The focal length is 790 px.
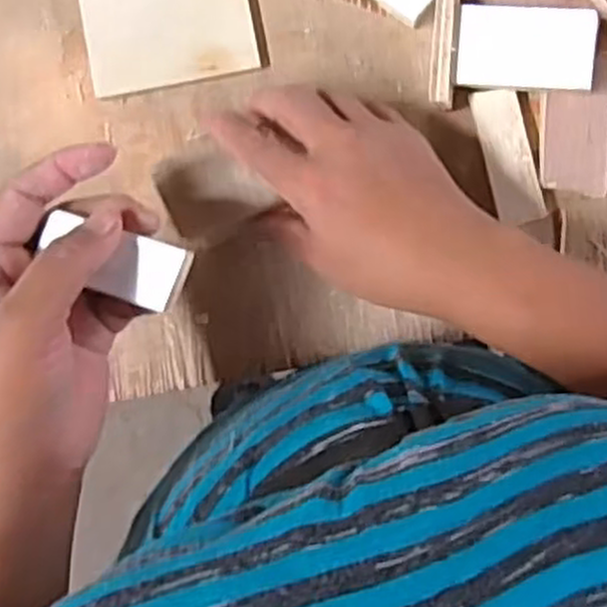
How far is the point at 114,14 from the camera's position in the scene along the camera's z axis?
1.429 feet

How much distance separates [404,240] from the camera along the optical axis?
14.07 inches

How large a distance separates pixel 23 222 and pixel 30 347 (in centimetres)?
6.0

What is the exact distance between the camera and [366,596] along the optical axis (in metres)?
0.24

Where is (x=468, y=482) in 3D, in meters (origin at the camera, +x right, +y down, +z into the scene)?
(0.055, 0.056, 0.266)

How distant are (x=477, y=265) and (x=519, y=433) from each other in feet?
0.33

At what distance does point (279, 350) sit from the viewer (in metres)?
0.45

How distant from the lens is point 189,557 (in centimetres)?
27.9

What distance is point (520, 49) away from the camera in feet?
1.31

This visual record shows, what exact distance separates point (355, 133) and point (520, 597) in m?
0.21

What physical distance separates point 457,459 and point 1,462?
168mm

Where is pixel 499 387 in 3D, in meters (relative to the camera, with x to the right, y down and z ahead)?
(0.091, 0.038, 0.368)

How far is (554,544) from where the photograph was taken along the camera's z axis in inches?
9.13

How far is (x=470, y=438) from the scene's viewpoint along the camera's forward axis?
28.2 centimetres

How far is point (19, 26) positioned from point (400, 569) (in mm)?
355

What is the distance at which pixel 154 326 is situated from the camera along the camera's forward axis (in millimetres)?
450

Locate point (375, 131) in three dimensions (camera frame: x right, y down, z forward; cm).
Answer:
(3.4, -8.1, 36.5)

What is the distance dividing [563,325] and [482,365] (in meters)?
0.05
